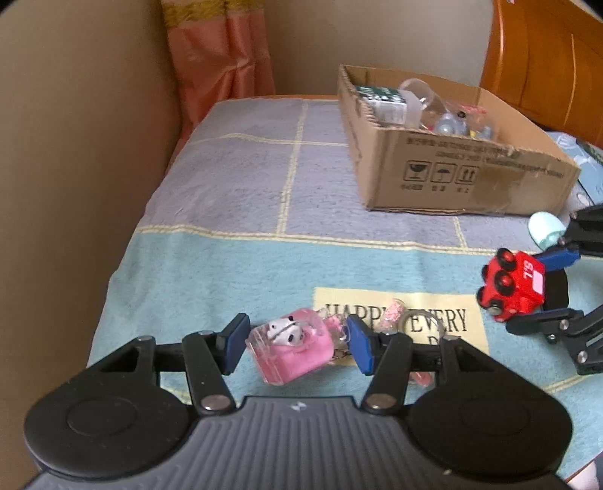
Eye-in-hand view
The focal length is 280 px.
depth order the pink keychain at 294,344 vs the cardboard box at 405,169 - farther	the cardboard box
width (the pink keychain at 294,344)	0.030 metres
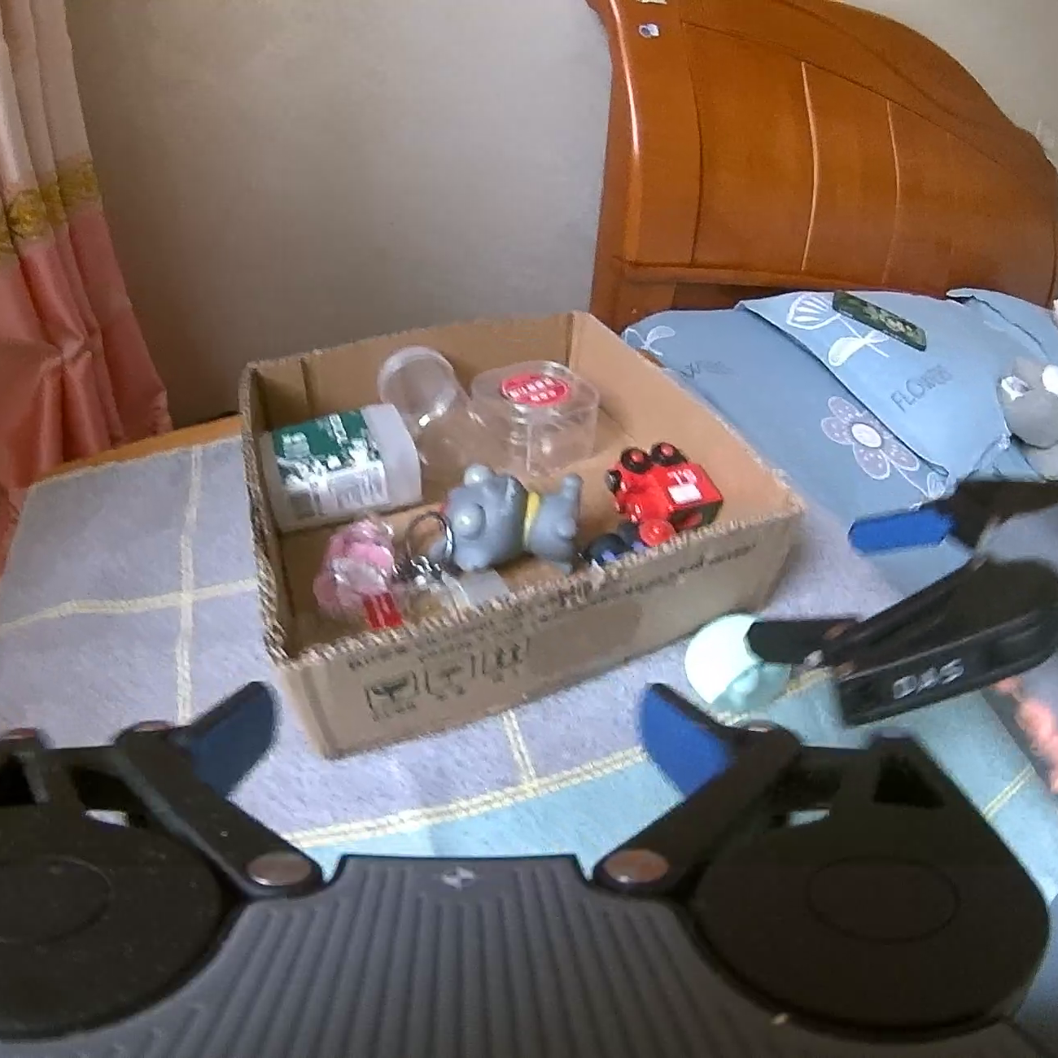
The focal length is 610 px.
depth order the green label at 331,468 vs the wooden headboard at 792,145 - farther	the wooden headboard
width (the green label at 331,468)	0.054 metres
